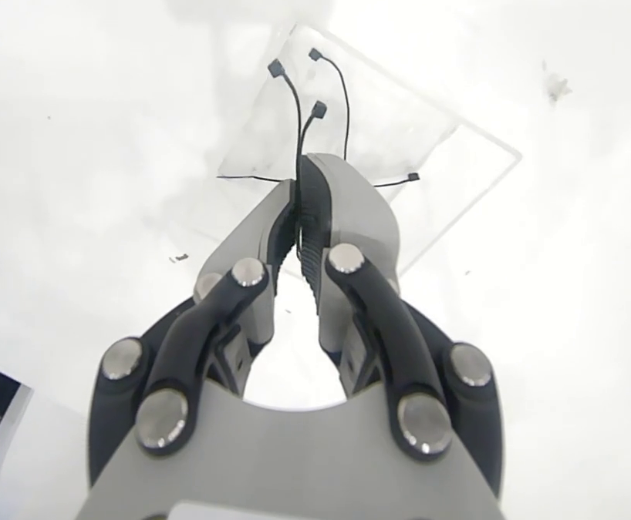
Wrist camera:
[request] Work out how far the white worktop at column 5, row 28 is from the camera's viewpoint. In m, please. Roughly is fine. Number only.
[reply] 0.12
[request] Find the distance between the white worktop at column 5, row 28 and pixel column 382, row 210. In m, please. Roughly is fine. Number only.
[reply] 0.17
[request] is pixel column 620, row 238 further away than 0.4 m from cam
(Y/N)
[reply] N
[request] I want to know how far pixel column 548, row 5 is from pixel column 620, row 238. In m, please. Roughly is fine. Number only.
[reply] 0.13
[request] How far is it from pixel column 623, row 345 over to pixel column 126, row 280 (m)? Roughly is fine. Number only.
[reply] 0.31
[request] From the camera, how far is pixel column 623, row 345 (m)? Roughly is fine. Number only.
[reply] 0.25
